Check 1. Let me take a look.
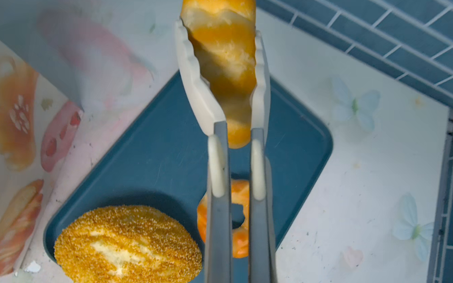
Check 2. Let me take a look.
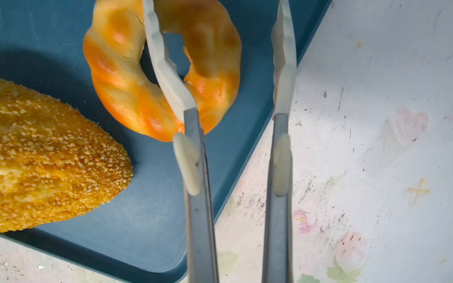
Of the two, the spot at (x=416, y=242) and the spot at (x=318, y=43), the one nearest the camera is the spot at (x=318, y=43).
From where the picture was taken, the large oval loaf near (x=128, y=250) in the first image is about 10 in away.
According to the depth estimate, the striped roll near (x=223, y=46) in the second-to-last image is 6 in from the camera.
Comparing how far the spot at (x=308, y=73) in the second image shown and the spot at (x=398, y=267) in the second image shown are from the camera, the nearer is the spot at (x=308, y=73) in the second image shown.
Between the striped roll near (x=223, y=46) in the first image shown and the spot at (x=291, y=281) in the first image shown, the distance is 13 in.
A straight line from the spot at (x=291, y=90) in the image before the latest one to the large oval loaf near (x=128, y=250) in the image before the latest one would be 14 in long.
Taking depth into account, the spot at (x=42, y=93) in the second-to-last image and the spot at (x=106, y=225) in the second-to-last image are 6 in apart.
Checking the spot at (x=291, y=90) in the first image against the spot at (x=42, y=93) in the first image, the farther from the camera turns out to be the spot at (x=291, y=90) in the first image.
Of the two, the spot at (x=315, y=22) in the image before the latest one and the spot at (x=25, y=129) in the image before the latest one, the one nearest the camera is the spot at (x=25, y=129) in the image before the latest one.
